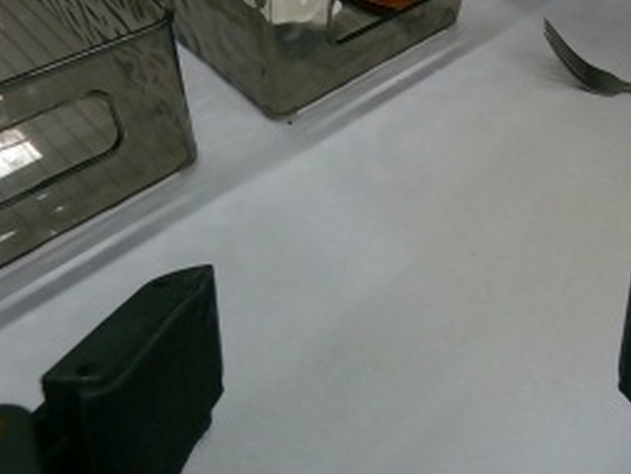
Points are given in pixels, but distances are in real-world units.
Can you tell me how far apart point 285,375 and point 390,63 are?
196 millimetres

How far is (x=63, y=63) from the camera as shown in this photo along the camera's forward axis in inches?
7.51

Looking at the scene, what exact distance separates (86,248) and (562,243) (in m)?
0.213

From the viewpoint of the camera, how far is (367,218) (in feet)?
0.822

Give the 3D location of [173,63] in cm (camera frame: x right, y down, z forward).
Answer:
(-5.5, -6.8, 22.2)

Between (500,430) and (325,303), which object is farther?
(325,303)

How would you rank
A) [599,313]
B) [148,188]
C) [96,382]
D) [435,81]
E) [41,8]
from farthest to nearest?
1. [41,8]
2. [435,81]
3. [148,188]
4. [599,313]
5. [96,382]

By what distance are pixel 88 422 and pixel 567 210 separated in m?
0.246

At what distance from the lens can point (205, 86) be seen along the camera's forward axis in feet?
0.983

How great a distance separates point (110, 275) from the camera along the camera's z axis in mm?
232

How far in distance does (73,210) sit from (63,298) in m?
0.037

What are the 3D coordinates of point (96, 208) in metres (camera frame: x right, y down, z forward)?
(-0.093, -0.012, 0.243)

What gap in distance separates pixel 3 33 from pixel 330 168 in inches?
7.81

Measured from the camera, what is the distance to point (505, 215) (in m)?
0.253

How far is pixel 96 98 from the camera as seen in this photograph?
0.684 ft

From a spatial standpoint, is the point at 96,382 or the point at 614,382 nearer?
the point at 96,382

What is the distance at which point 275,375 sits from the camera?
207mm

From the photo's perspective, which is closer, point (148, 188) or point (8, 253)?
point (8, 253)

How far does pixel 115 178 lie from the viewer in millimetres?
239

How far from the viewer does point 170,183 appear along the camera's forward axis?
0.856ft

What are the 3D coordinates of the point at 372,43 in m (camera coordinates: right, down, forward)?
(0.032, -0.104, 0.293)

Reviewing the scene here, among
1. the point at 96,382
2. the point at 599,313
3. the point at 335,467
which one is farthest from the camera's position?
the point at 599,313
